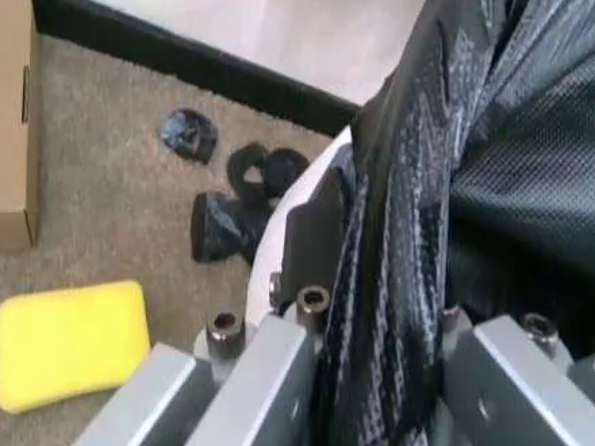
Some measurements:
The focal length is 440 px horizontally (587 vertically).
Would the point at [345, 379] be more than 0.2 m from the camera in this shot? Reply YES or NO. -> NO
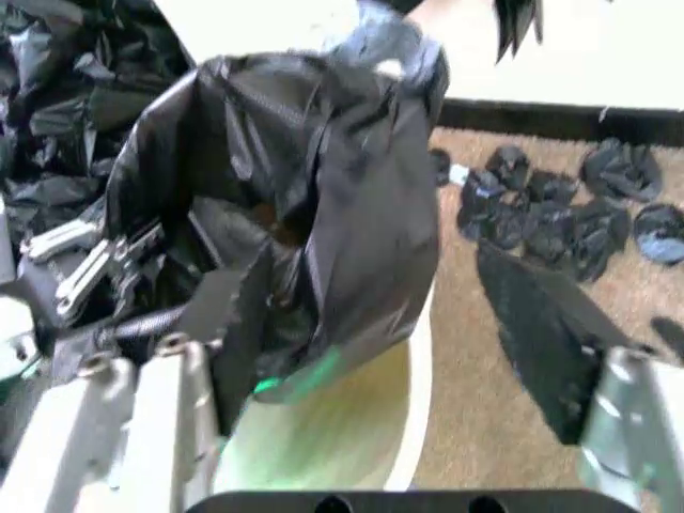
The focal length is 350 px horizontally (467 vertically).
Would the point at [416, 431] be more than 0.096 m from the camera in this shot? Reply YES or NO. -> YES
